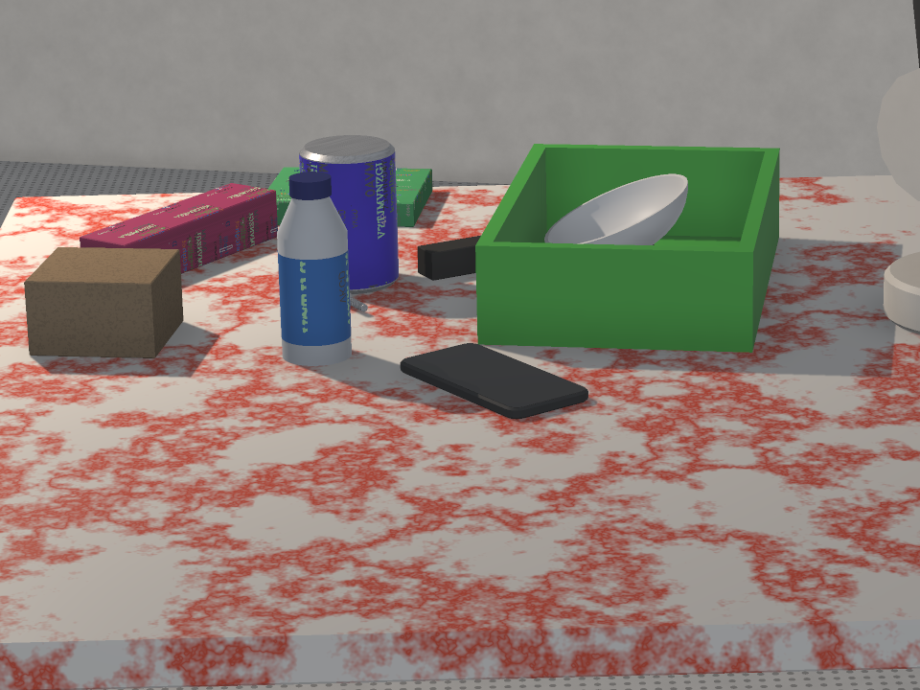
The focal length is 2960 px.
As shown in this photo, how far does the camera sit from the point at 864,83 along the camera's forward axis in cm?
538.4

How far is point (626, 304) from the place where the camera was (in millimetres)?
2134

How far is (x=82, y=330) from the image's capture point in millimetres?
2149

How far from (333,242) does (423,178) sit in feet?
1.450

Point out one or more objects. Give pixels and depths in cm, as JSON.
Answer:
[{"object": "box", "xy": [448, 258], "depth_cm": 231.9}]

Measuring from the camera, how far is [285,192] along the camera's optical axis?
250.3 centimetres

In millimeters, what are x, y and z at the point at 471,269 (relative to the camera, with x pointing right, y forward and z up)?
(9, 2332, 59)

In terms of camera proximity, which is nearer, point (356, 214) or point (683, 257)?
point (683, 257)

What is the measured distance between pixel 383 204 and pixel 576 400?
12.53 inches

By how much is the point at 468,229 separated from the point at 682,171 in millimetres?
189

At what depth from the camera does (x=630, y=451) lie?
1.939 m

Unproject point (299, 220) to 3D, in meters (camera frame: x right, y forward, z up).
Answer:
(-0.114, 2.099, 0.088)

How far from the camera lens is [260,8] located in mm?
5643

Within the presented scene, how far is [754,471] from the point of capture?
6.227ft

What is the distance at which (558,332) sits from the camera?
214.9cm

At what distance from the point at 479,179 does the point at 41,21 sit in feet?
3.012

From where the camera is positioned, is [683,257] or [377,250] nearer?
[683,257]

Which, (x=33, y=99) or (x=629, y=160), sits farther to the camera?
(x=33, y=99)
